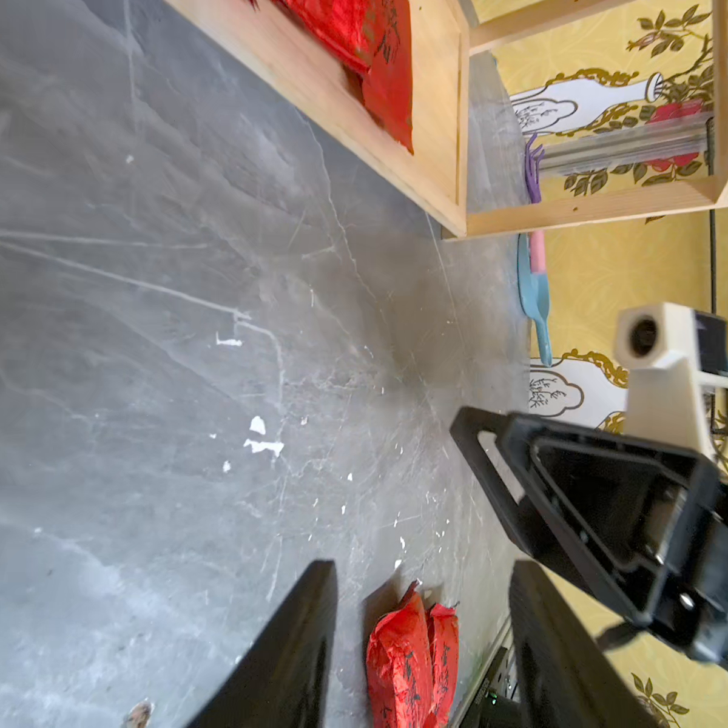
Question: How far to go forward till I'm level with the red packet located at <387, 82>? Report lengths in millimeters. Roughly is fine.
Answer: around 194 millimetres

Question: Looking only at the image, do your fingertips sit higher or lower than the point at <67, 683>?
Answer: higher

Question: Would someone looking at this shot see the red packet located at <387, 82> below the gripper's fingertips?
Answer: no

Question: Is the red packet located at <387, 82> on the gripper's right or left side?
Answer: left

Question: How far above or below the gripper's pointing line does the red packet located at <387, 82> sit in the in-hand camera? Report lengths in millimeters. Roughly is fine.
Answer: 111 millimetres up

